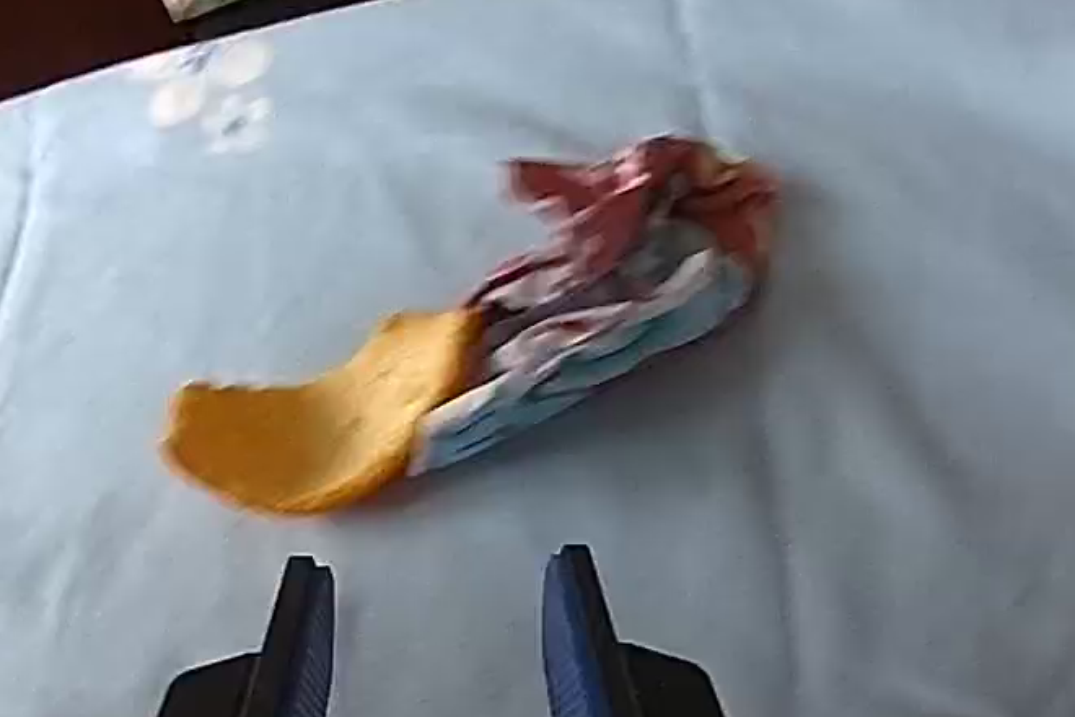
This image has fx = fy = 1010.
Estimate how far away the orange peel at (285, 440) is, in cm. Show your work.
Physical size ≈ 6.3 cm
Opposite edges: (179, 476), (468, 379)
Size in pixels = √((468 − 179)² + (476 − 379)²) = 305 px
Depth = focal length × physical size / size in pixels = 1010 × 6.3 / 305 = 20.9 cm
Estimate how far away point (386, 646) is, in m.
0.18
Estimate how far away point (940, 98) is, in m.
0.23
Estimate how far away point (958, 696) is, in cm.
14.6
